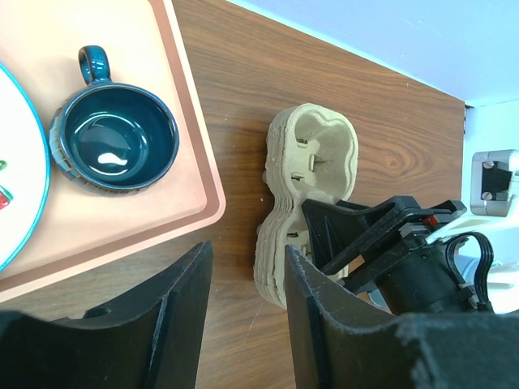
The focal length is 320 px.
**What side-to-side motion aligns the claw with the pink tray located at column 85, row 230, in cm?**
left: 14.0 cm

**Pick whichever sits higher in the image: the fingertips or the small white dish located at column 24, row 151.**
the small white dish located at column 24, row 151

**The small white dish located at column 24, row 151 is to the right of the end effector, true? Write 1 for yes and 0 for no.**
0

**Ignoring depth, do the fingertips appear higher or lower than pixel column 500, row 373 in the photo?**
higher

